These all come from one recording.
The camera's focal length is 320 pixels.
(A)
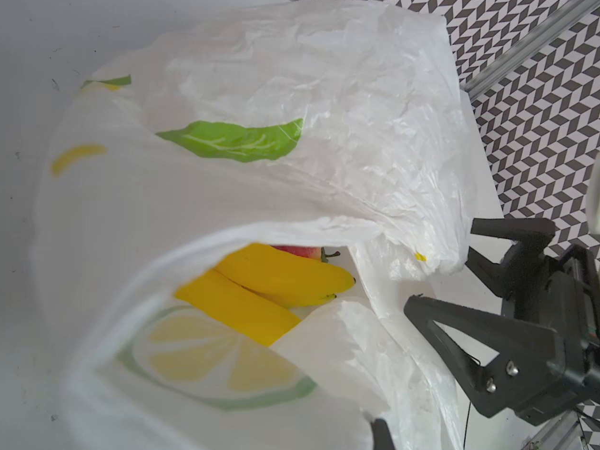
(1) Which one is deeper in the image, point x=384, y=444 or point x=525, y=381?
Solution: point x=525, y=381
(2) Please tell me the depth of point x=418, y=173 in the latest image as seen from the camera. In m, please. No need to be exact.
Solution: 0.17m
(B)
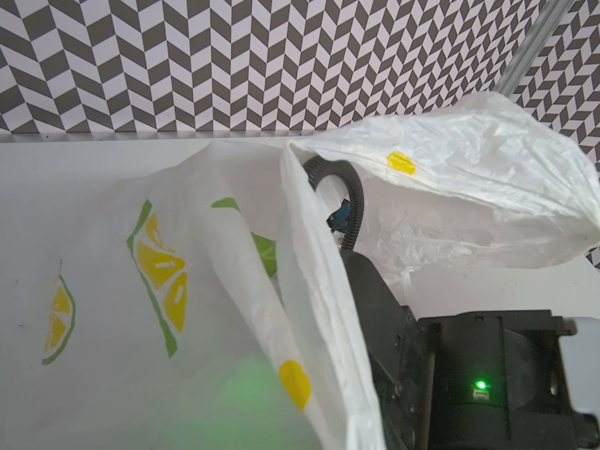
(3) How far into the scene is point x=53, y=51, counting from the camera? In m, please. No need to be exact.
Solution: 0.41m
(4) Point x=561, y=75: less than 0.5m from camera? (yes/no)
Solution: no
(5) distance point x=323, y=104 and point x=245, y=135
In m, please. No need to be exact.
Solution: 0.14m
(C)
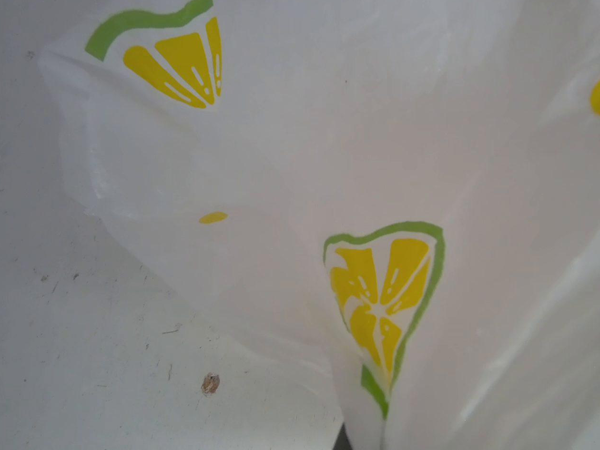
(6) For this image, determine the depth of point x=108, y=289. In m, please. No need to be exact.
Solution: 0.23m
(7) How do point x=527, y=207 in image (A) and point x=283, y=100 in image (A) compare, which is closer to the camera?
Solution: point x=283, y=100 in image (A)
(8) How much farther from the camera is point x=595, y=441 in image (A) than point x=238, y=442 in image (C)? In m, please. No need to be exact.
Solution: 0.34m
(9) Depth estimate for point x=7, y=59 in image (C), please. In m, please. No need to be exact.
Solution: 0.27m
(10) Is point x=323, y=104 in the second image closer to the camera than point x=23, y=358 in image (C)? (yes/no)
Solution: no
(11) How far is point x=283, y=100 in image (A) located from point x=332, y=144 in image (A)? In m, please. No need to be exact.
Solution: 0.03m
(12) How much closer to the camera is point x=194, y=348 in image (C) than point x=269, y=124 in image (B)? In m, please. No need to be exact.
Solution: 0.34m
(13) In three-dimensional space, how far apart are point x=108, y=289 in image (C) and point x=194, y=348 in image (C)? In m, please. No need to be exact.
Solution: 0.07m
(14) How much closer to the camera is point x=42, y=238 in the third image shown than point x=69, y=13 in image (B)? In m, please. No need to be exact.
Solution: 0.16m
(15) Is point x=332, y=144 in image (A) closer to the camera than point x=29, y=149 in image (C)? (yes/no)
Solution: yes
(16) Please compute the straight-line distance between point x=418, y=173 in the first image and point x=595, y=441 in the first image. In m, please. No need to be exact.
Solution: 0.81m
